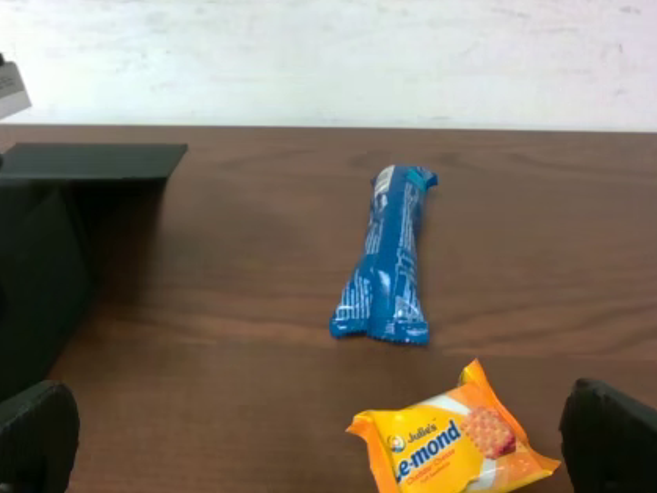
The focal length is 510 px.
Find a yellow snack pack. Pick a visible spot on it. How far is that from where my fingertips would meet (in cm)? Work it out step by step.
Where the fingertips would meet: pixel (311, 420), depth ≈ 9.5 cm
Yellow snack pack: pixel (453, 456), depth ≈ 23.1 cm
Ahead = object depth - fingertip depth = 23.1 - 9.5 = 13.6 cm
Right of the fingertips ≈ 6.5 cm
Down from the fingertips ≈ 6.7 cm
Straight-line distance = √(ahead² + right² + down²) = √(13.6² + 6.5² + 6.7²) = 16.5 cm
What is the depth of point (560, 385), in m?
0.286
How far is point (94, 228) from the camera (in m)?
0.427
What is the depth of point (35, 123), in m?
0.644
